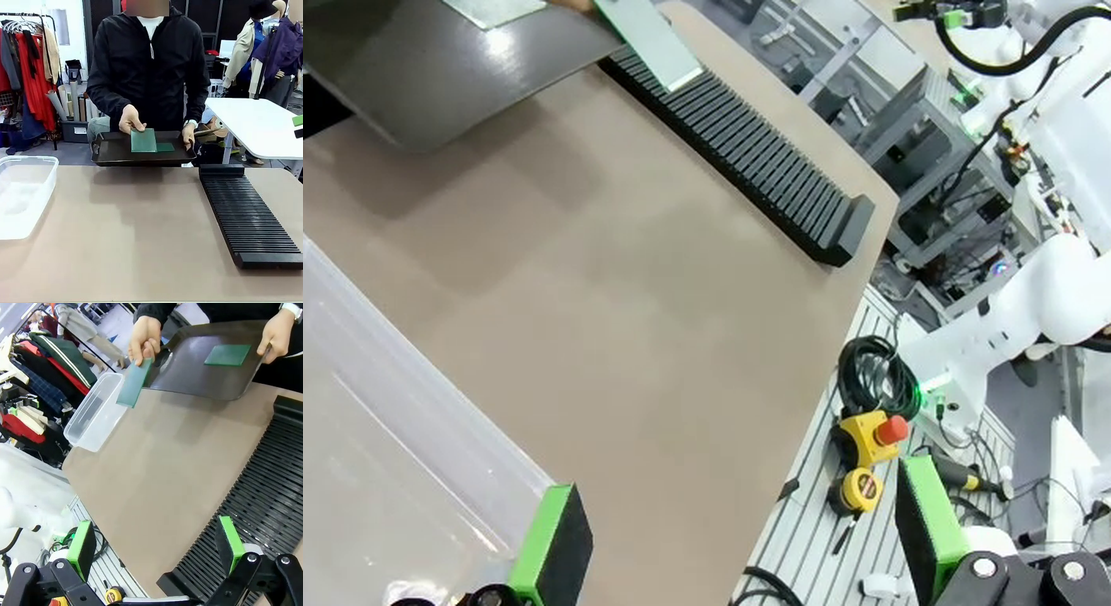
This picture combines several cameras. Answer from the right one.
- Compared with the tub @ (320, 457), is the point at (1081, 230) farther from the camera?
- Yes.
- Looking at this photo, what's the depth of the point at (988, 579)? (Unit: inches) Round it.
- Maybe 3 inches.
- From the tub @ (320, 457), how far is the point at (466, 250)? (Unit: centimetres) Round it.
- My estimate is 24 centimetres.
